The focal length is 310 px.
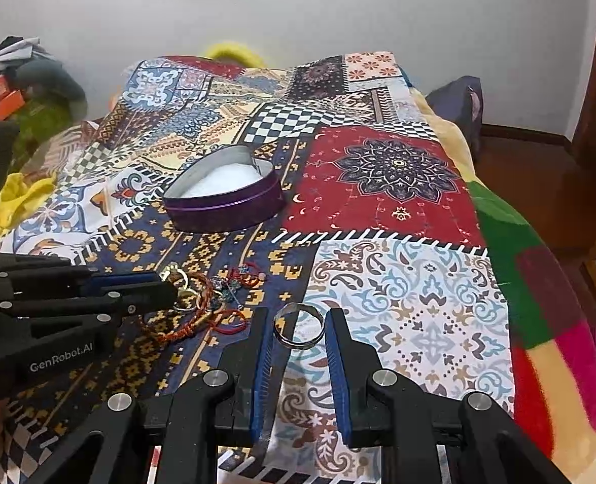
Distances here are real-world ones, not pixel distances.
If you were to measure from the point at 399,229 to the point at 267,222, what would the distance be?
103mm

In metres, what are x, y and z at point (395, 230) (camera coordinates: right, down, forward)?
(0.070, -0.008, 0.217)

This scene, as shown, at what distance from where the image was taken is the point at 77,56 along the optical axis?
3.897 ft

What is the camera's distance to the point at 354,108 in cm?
56.7

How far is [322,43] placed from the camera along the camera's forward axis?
1.245 m

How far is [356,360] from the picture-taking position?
8.9 centimetres

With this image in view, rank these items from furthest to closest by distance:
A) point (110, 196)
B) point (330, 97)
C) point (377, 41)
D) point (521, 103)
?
point (521, 103), point (377, 41), point (330, 97), point (110, 196)

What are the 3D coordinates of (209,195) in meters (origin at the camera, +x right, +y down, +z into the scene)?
(-0.068, -0.035, 0.231)

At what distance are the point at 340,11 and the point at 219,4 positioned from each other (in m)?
0.552

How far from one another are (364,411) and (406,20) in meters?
1.569

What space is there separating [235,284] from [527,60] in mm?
1877

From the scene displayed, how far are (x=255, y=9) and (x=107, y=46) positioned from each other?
81.6 centimetres

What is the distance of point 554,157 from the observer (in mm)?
1382

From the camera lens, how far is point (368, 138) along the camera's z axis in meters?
0.328

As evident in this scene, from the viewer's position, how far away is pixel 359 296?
0.174m

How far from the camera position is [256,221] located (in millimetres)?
250

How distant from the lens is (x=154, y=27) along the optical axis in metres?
1.153

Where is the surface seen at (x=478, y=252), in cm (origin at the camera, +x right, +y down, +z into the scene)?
(12.8, 0.8, 19.7)

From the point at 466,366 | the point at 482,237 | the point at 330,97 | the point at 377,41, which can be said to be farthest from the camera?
the point at 377,41

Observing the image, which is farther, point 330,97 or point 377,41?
point 377,41

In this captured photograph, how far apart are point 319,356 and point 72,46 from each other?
6.434 feet

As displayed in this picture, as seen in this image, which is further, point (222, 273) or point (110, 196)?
point (110, 196)
